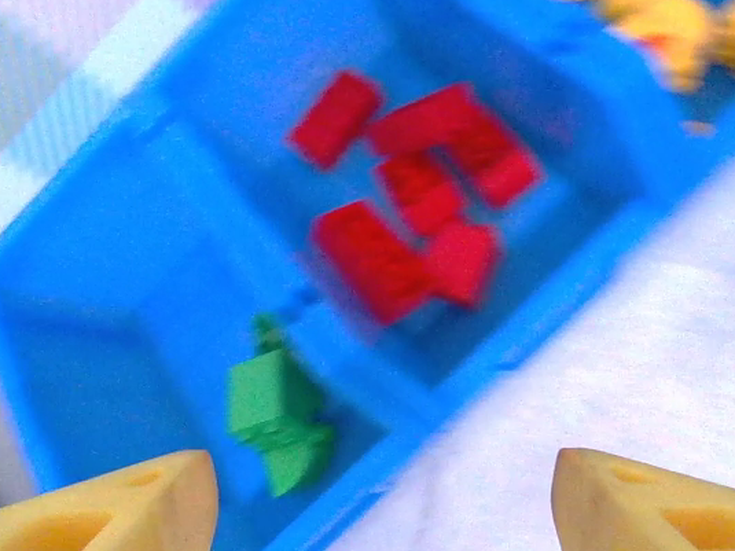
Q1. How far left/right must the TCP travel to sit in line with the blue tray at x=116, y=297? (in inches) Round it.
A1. left: 7

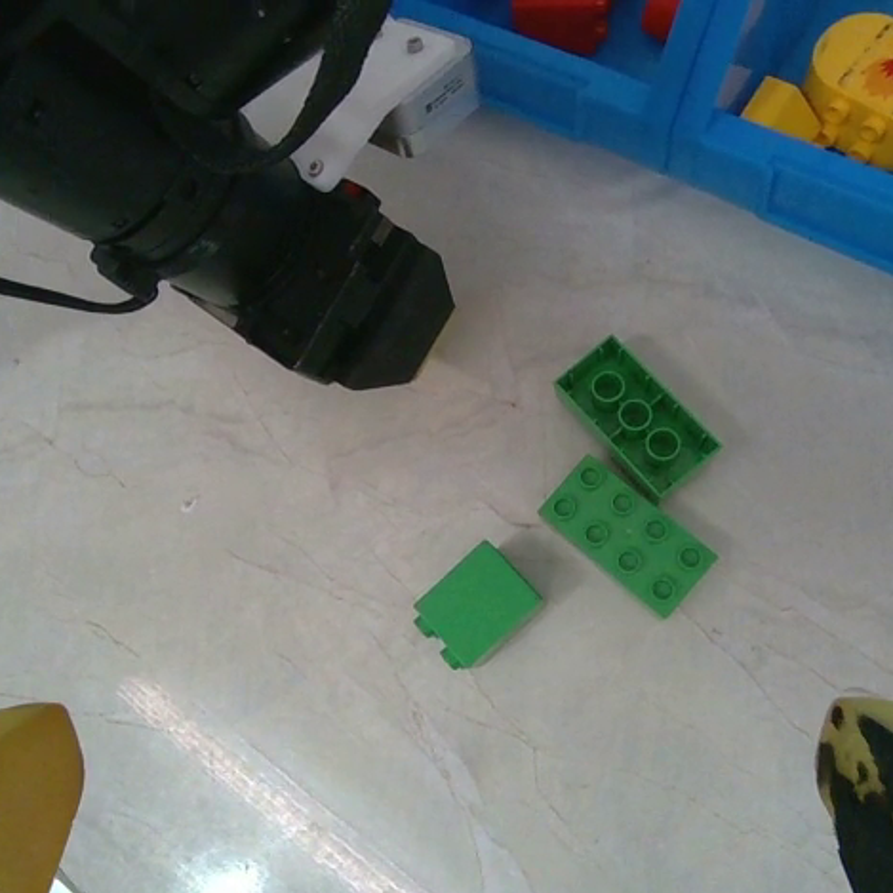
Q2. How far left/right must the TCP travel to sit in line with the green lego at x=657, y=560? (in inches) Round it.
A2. right: 3

